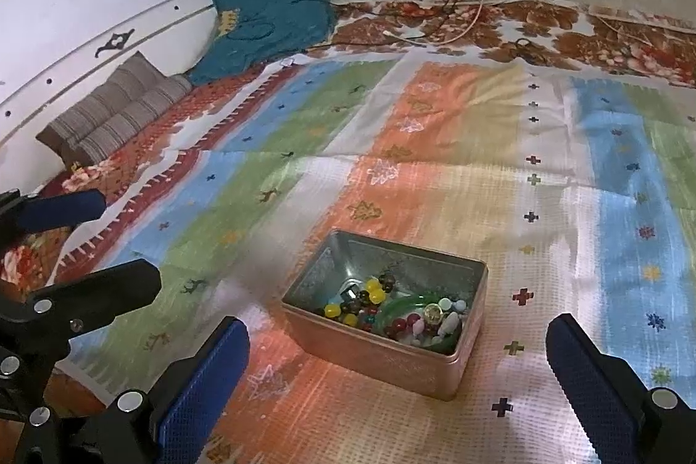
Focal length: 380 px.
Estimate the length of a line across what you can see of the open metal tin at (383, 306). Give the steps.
Physical size ≈ 11.4 cm
Edge pixels: (361, 374), (404, 244)
Size in the image = √((404 − 361)² + (374 − 244)²) = 137 px
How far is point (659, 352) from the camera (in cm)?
26.7
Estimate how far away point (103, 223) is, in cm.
46.8
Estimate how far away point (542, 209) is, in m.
0.41
